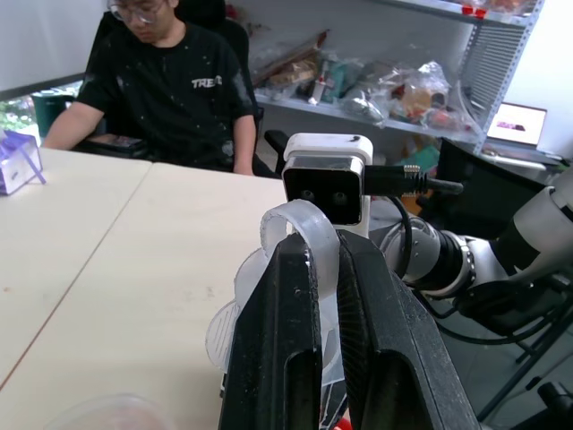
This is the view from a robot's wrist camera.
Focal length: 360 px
is point (38, 102) more distant from the lens than point (28, 381)
True or false?
True.
is the plunger at (301, 228) more distant from the lens than point (410, 253)
True or false?
False.
is point (570, 217) more distant from the lens than point (356, 182)
True or false?
True.
What's the depth of point (355, 139) in this frame?
190 mm.
What depth would a depth sensor at the camera report for point (312, 145)?
187 mm.
Work out how far the plunger at (301, 228) is from point (410, 253).
221 mm.
